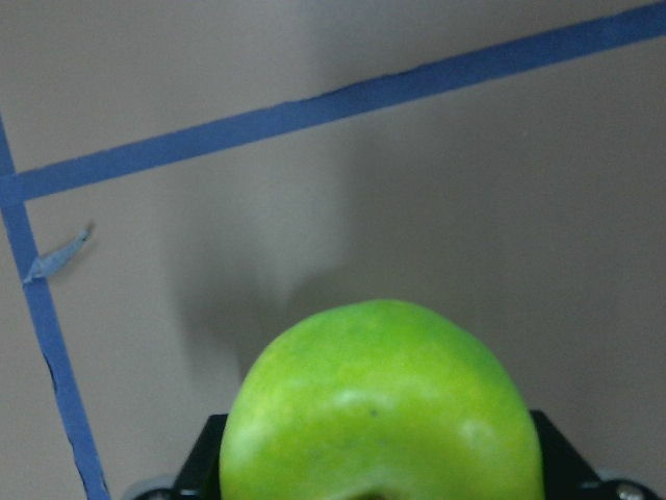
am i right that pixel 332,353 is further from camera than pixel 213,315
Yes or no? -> No
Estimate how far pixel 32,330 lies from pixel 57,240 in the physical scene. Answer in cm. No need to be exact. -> 3cm
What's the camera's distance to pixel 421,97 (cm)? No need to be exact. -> 15cm
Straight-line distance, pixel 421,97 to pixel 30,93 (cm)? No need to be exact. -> 13cm
